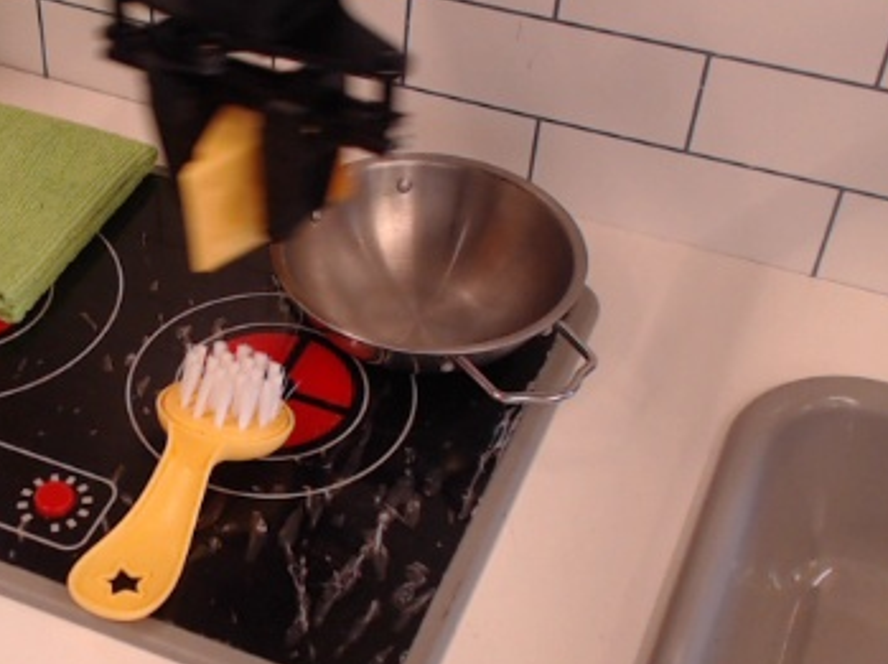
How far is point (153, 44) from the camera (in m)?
0.455
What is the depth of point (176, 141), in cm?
46.6
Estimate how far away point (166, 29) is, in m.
0.454
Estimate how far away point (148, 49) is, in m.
0.454
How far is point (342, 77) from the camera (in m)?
0.438
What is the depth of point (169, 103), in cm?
45.8
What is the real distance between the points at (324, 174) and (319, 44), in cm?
5.4
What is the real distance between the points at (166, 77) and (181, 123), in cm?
1.5
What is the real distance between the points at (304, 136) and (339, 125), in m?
0.011
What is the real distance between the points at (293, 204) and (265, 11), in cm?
5.9
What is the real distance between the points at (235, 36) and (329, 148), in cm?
5.1
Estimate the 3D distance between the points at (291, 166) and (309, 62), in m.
0.030
